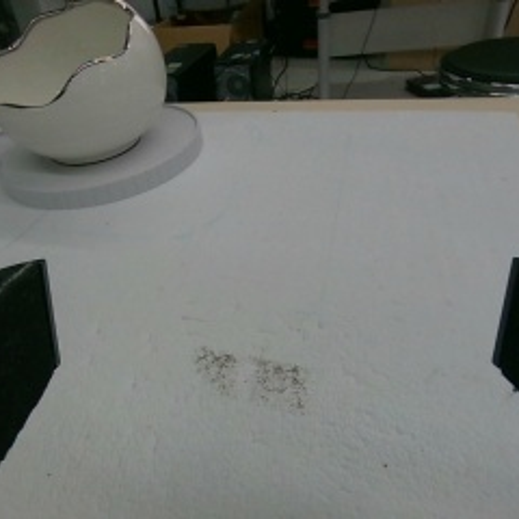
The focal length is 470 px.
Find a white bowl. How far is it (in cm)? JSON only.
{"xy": [74, 83], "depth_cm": 29.7}
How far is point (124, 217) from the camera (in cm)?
31.7
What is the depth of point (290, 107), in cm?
47.7
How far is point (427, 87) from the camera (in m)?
2.058
